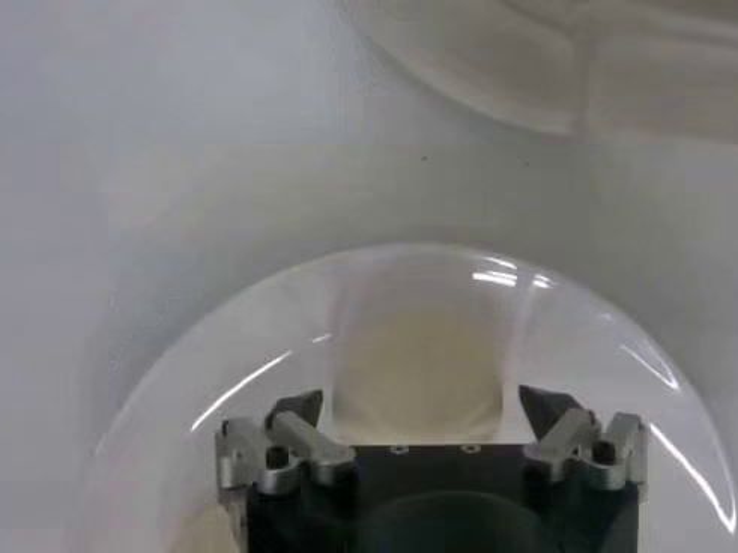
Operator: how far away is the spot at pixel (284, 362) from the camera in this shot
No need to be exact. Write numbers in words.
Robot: Twenty-four centimetres
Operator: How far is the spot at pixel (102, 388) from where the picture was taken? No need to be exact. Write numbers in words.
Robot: Twenty-four centimetres
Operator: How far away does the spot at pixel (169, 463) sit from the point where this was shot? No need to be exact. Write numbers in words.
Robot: Twenty-three centimetres
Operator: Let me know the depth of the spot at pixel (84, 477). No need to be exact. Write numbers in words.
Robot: Twenty-four centimetres
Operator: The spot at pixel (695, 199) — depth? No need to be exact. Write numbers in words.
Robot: Twenty-four centimetres
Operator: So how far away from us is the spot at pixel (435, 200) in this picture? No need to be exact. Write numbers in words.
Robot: Twenty-four centimetres
